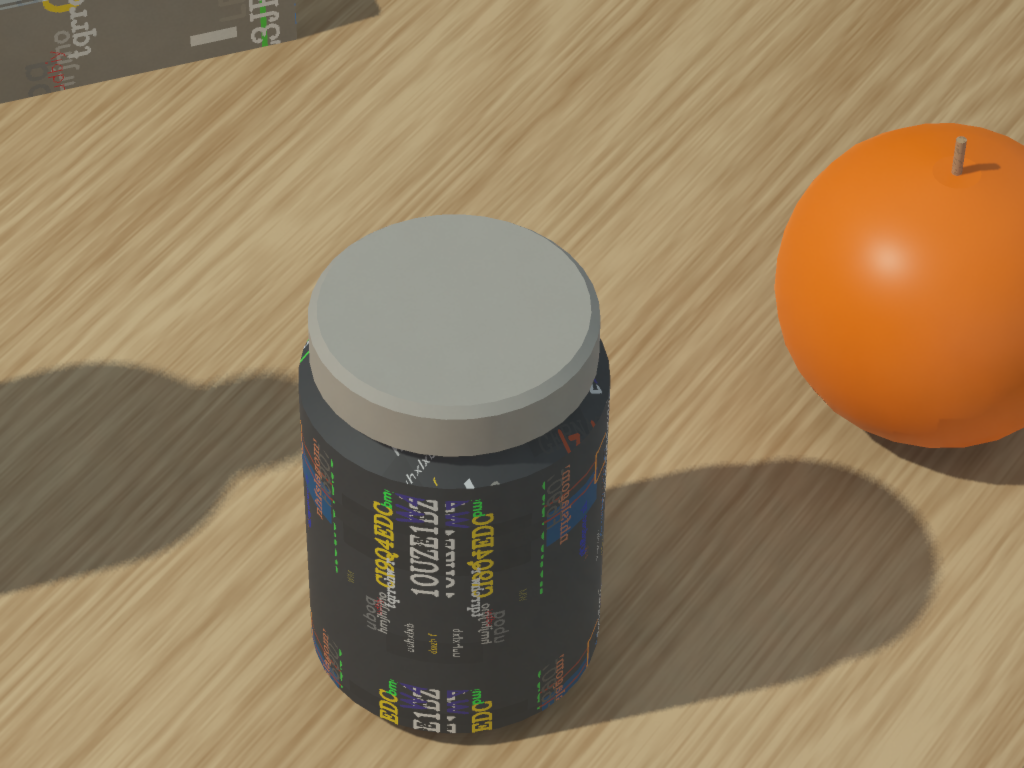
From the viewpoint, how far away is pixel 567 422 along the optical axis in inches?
26.53

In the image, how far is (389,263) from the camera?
0.684m

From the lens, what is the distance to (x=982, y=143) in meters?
0.766

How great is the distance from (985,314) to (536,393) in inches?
5.37

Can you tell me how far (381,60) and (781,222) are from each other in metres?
0.127

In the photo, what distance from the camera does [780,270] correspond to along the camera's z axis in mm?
777

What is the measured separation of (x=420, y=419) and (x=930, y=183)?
0.163 metres

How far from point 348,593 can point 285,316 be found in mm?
140

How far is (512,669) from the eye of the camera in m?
0.712

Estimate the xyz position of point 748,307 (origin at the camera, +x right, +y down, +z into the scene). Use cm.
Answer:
(6.1, -2.0, 83.0)

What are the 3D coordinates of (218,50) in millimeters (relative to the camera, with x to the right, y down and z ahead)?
(-82, -93, 897)

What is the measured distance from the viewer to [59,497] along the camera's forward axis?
78.1 centimetres

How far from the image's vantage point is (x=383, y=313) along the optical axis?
67.3cm

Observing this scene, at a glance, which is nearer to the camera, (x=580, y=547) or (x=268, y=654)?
(x=580, y=547)

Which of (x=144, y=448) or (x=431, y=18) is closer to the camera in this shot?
(x=144, y=448)

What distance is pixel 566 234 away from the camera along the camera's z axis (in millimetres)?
849
